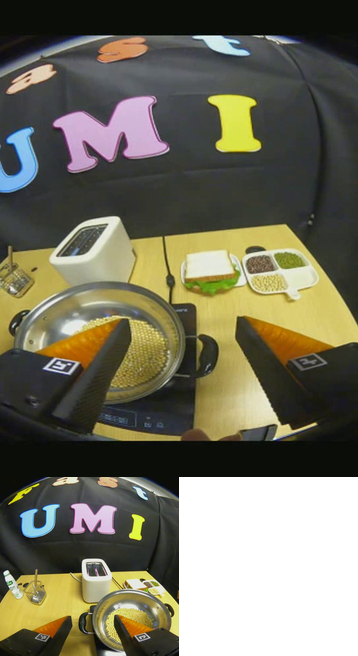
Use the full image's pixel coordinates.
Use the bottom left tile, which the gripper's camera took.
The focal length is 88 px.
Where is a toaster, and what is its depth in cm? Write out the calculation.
Location: (96, 581)
Opposite edges: (81, 580), (111, 581)
Span in pixels = √((111 − 81)² + (581 − 580)²) = 30 px
Physical span ≈ 11.6 cm
Distance from the camera = focal length × physical span / span in pixels = 88 × 11.6 / 30 = 34.0 cm
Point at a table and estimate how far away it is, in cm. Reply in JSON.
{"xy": [54, 605], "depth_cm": 38.7}
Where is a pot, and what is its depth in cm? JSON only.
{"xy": [131, 613], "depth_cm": 28.7}
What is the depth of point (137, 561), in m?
0.819
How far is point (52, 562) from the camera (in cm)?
68.7
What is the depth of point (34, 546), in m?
0.561
